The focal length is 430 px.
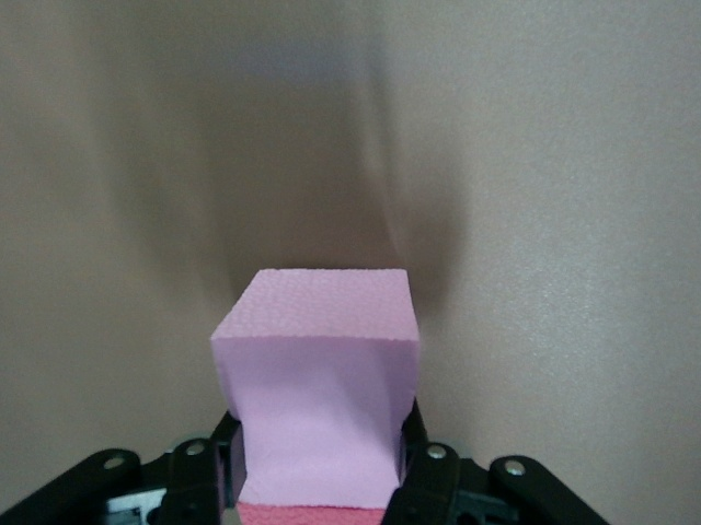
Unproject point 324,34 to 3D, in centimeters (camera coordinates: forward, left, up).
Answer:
(14.7, 1.0, 8.1)

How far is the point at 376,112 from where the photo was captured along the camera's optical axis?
0.500 feet

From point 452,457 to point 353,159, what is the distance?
0.348 ft

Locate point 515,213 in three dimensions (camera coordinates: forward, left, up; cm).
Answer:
(15.6, -5.9, 2.0)

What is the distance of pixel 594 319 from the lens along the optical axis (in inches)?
6.44

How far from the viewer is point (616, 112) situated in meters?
0.140

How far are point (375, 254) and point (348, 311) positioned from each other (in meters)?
0.041

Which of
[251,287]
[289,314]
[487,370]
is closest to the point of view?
[289,314]

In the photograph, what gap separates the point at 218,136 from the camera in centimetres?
16.6

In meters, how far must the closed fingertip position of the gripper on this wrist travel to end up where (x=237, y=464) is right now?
0.045

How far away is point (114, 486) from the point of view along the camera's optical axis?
0.100 m

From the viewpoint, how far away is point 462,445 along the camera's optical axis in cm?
19.2

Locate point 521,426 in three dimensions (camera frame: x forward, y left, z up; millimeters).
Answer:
(184, -73, -69)

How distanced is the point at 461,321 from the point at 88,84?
0.585ft

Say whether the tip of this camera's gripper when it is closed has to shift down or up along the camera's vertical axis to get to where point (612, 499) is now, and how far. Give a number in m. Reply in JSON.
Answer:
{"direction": "down", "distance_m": 0.041}

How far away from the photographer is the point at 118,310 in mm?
201

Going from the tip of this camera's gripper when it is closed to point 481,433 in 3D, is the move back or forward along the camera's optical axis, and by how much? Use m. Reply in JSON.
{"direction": "forward", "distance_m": 0.024}

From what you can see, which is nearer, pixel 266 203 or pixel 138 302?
pixel 266 203

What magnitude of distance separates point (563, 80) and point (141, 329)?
20.5 cm

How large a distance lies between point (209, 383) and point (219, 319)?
3.6cm

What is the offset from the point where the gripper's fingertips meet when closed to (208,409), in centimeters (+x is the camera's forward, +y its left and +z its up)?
(4.7, 6.2, -0.9)

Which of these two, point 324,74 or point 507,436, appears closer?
point 324,74

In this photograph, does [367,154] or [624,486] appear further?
[624,486]

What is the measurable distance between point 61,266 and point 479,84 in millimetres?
199

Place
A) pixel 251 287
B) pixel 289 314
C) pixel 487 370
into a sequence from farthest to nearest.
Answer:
pixel 487 370 → pixel 251 287 → pixel 289 314

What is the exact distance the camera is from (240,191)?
0.562ft

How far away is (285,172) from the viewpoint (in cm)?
16.5
